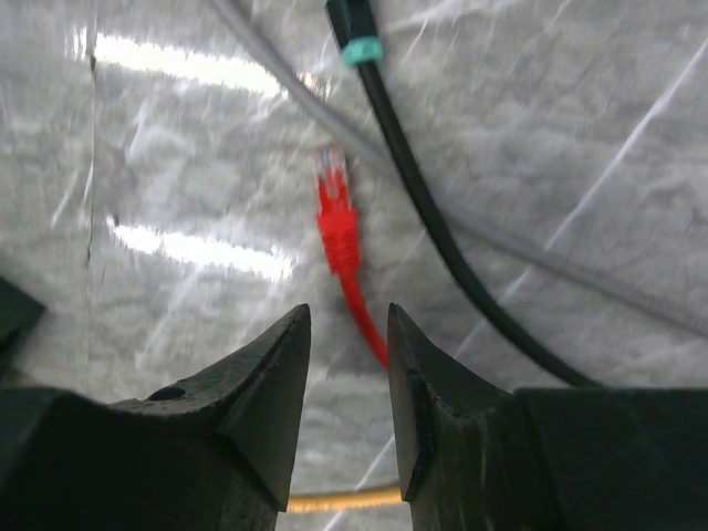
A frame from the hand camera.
How far is the red plug at (335, 217) from where the picture was taken?
A) 14.8 centimetres B) 7.1 centimetres
Answer: A) 14.8 centimetres
how much further is the spot at (312, 493) than the spot at (69, 87) from the cam
A) 4.2 centimetres B) 7.1 centimetres C) 2.5 centimetres D) 1.5 centimetres
Answer: A) 4.2 centimetres
What's the depth of the spot at (81, 104) in this frame?
A) 32.2 centimetres B) 15.0 centimetres C) 69.3 centimetres
Answer: B) 15.0 centimetres
I'm wondering how far the red plug at (335, 217) is from the spot at (624, 66).
A) 3.0 centimetres B) 5.6 centimetres C) 10.7 centimetres
Answer: C) 10.7 centimetres
dist the spot at (312, 493) to the spot at (69, 87)?
A) 18.5 centimetres B) 40.6 centimetres C) 3.9 centimetres D) 8.4 centimetres
Answer: A) 18.5 centimetres
Calculate the distance from the spot at (81, 104) to the spot at (43, 141).
A) 1.0 centimetres B) 2.0 centimetres
Answer: B) 2.0 centimetres
